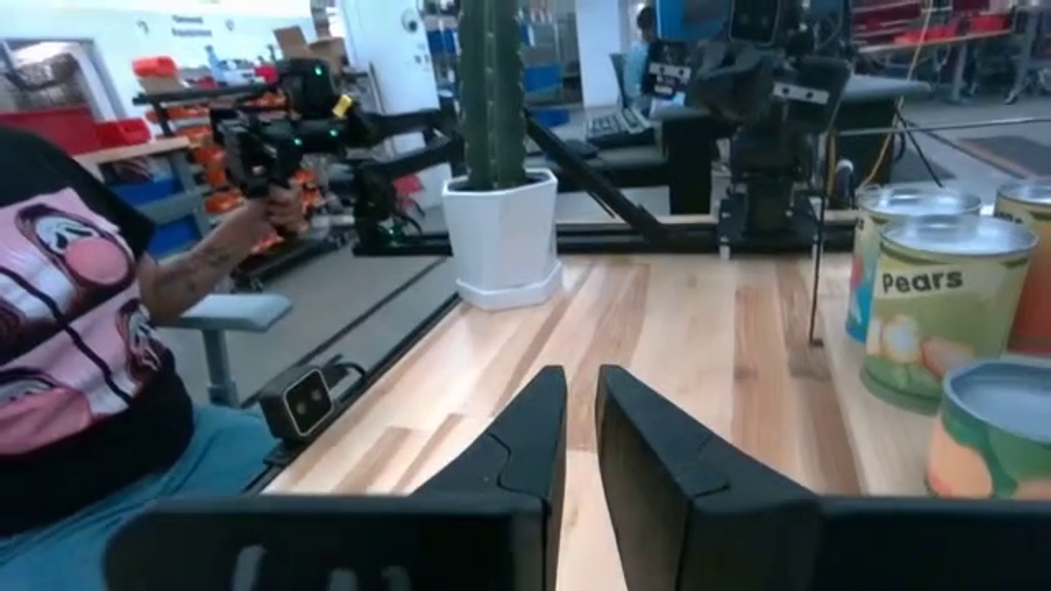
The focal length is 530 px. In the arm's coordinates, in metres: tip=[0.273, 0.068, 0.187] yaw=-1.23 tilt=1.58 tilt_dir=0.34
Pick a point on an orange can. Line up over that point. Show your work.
Orange can: pixel (1023, 196)
Where the gripper would land: below the image
Gap right in the image ~ 0.308 m
Gap up in the image ~ 0.253 m
Image right, in the arm's axes = (cos(yaw), sin(yaw)) = (cos(-1.23), sin(-1.23)) = (0.334, -0.942)
Image up, in the arm's axes = (-sin(yaw), cos(yaw)) = (0.942, 0.334)
Move = gap right * image right + gap up * image up = 0.308 * (0.334, -0.942) + 0.253 * (0.942, 0.334) = (0.341, -0.206) m
Target = tip + move = (0.273, 0.068) + (0.341, -0.206) = (0.614, -0.138) m
Length of the move = sqrt(0.341**2 + (-0.206)**2) = 0.398 m
Already lined up (within 0.02 m)? 0.398 >= 0.02, so no
